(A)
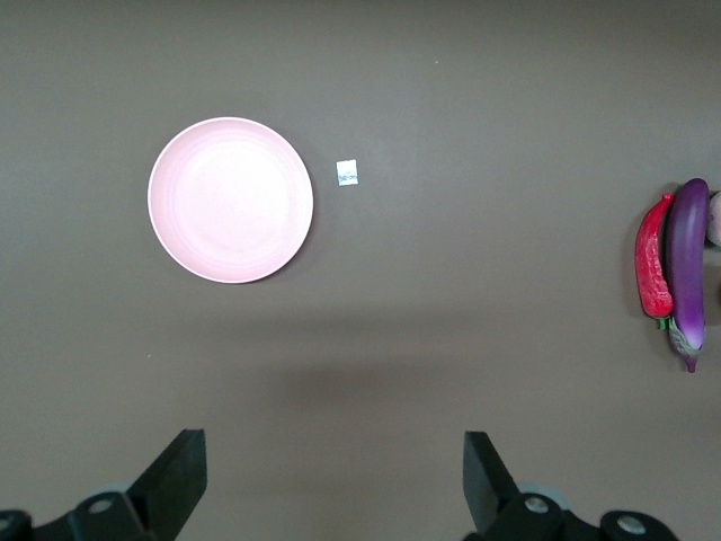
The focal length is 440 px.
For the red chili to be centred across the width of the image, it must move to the left.
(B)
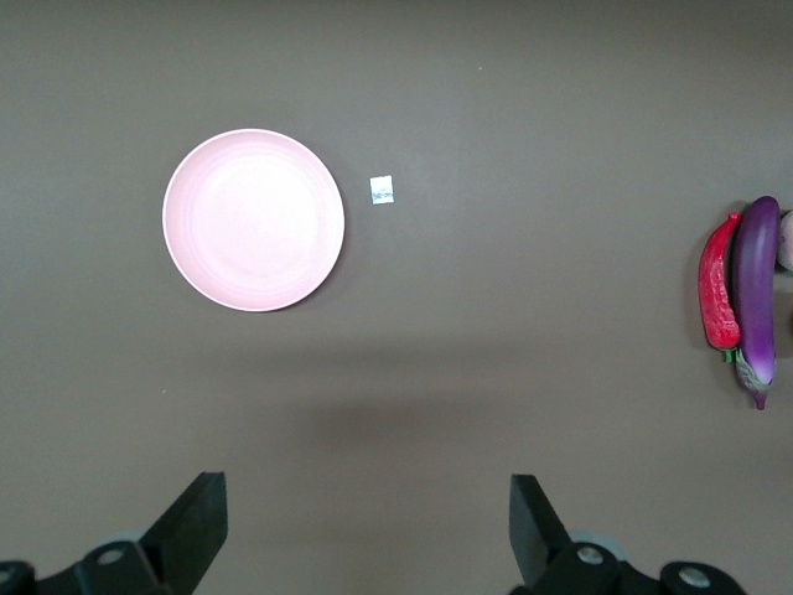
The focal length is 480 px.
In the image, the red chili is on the right.
